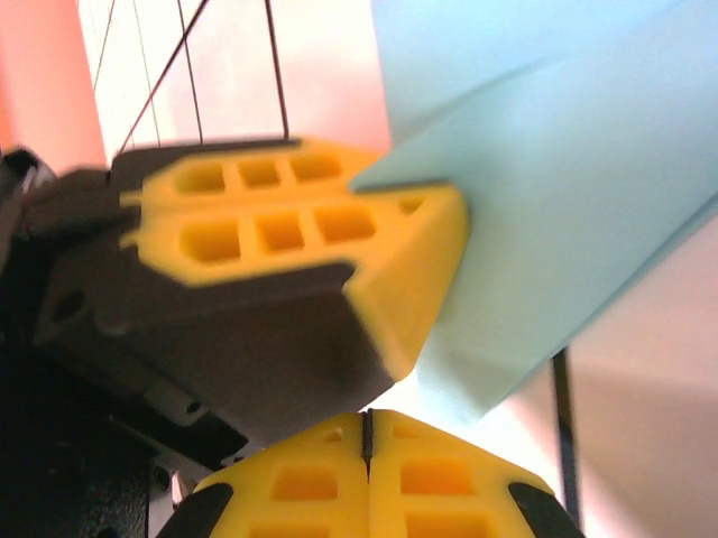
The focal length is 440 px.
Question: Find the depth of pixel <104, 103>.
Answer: 50 cm from the camera.

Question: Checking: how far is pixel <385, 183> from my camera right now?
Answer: It's 9 cm away.

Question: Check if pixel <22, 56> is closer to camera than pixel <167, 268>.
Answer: No.

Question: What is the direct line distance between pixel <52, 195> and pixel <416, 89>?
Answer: Around 8 cm, point to point.

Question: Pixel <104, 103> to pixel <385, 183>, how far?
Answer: Around 53 cm, point to point.

